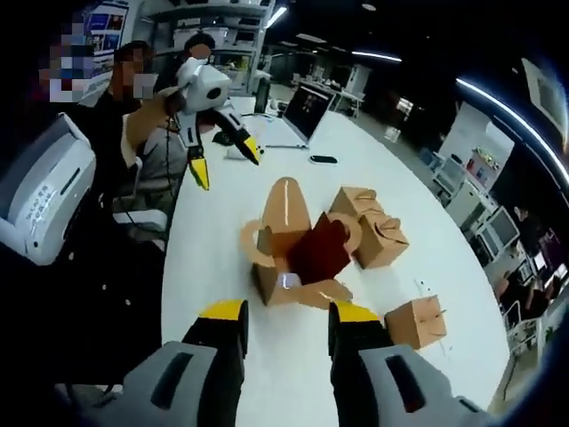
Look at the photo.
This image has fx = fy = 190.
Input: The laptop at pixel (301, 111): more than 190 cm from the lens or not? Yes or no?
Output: no
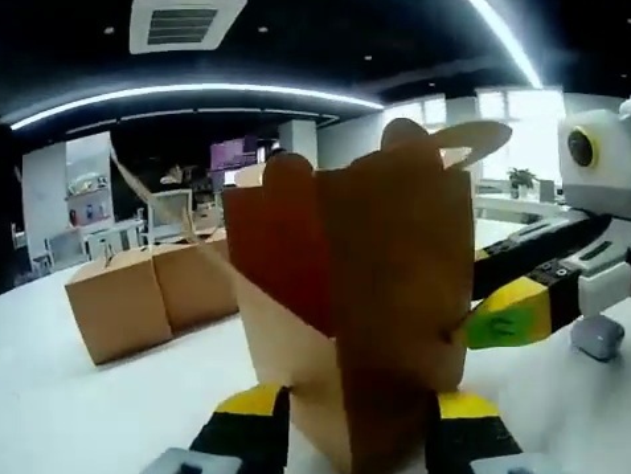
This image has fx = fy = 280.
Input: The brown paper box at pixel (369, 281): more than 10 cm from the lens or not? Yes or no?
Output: no
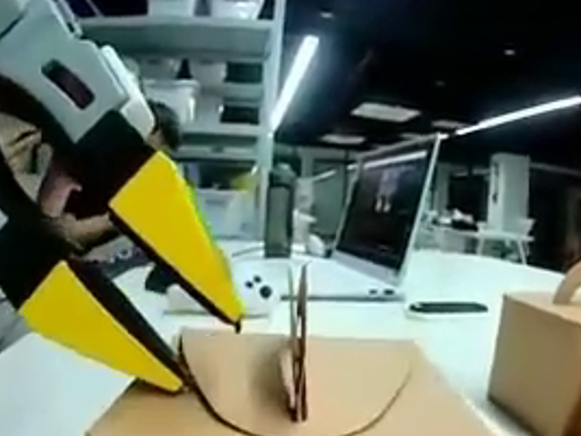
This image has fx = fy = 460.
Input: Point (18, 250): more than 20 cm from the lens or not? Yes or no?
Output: no
